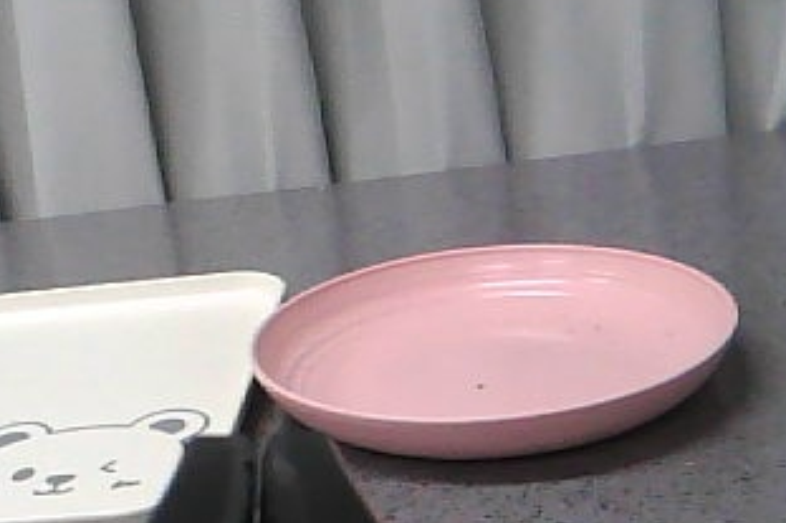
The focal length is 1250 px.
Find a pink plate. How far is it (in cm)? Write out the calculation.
Pixel: (499, 352)
Edges: (256, 364), (727, 338)
Apparent size = √((727 - 256)² + (364 - 338)²) = 472 px
Actual size ≈ 18.5 cm
Depth = focal length × actual size / apparent size = 1250 × 18.5 / 472 = 49.0 cm
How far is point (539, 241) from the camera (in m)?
0.706
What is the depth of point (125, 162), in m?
0.931
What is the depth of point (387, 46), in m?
0.906
